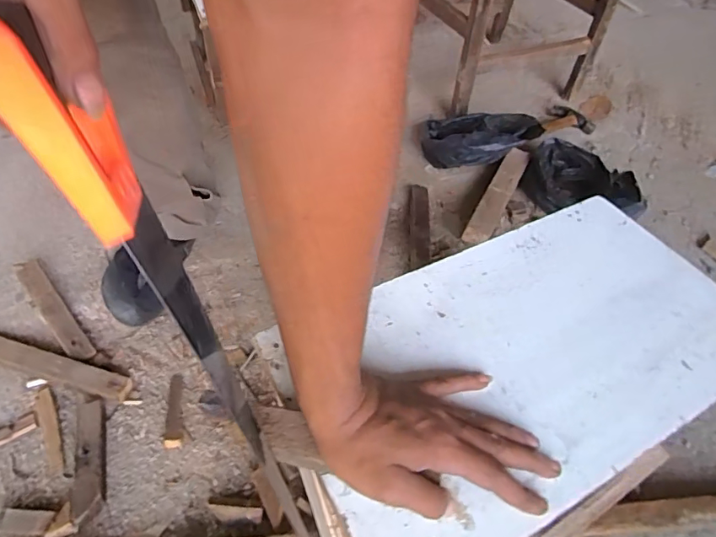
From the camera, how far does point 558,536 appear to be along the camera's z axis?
528 mm

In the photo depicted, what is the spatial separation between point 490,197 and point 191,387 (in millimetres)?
586

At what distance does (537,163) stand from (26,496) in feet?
2.987

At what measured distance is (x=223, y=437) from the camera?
2.023 ft

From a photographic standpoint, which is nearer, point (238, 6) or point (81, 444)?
point (238, 6)

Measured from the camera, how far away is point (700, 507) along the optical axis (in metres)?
0.591

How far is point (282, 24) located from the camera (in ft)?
0.473

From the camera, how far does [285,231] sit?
0.204 m

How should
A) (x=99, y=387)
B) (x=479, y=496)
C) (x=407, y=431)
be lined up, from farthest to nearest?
1. (x=99, y=387)
2. (x=479, y=496)
3. (x=407, y=431)

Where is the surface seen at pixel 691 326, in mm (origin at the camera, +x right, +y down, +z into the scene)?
(294, 49, 450)

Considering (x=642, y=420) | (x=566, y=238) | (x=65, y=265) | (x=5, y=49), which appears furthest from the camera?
(x=65, y=265)

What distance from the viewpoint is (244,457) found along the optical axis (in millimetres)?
606

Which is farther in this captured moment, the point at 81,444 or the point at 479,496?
the point at 81,444

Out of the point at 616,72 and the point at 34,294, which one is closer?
the point at 34,294

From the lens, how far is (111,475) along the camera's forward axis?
56.9 centimetres

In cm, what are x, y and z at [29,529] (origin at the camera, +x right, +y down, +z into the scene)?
(-34.5, 27.1, 51.0)

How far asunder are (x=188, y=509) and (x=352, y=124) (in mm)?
544

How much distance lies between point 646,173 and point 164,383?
0.967m

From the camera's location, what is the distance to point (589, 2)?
1044mm

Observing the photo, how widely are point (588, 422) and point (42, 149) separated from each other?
39.8cm

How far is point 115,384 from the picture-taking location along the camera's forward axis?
624mm

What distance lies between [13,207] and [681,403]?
0.958 m

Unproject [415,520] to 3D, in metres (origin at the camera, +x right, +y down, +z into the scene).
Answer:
(0.037, 0.165, 0.336)
